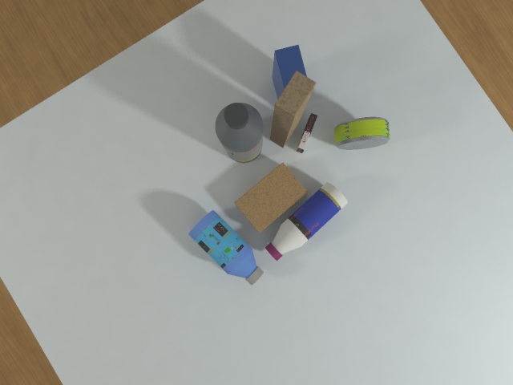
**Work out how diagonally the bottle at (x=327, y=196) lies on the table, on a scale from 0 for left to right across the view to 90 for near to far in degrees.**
43°

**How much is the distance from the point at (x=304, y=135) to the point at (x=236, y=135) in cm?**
15.8 centimeters

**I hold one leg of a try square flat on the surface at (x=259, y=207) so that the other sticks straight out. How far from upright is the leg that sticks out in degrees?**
0°

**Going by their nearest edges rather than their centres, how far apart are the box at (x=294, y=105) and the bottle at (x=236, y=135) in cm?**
1.4 centimeters

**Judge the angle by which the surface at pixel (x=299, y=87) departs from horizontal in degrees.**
0°

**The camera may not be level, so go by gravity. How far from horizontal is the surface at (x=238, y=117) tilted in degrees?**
0°

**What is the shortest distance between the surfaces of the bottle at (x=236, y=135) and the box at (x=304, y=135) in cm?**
6.0 centimeters

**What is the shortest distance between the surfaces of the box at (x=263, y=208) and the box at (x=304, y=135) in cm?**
3.5 centimeters

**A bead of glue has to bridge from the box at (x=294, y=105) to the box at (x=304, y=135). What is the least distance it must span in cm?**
1.4 centimeters

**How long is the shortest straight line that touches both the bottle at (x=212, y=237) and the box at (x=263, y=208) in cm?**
2.6 centimeters

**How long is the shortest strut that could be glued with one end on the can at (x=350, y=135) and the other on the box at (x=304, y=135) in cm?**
3.4 centimeters

